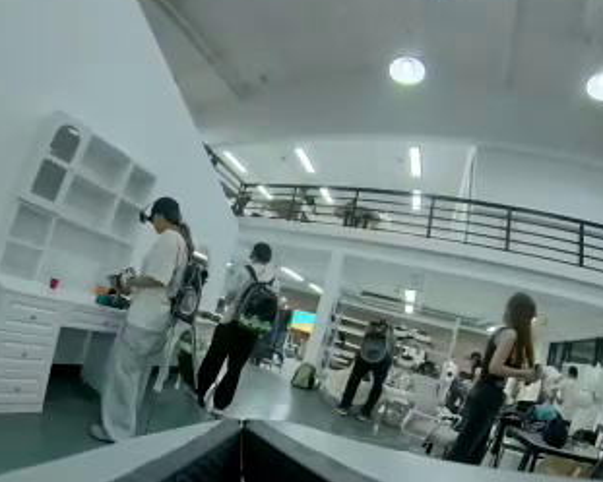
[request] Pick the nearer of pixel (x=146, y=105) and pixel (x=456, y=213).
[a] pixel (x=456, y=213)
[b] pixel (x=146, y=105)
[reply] b
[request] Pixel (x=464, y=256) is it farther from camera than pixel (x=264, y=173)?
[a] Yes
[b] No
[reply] b
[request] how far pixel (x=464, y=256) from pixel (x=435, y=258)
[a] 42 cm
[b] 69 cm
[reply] a
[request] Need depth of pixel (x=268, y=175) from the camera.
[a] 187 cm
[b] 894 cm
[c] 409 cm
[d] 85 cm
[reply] b
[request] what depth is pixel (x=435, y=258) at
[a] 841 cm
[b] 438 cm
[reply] b
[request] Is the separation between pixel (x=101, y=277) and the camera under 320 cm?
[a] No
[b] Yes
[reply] b
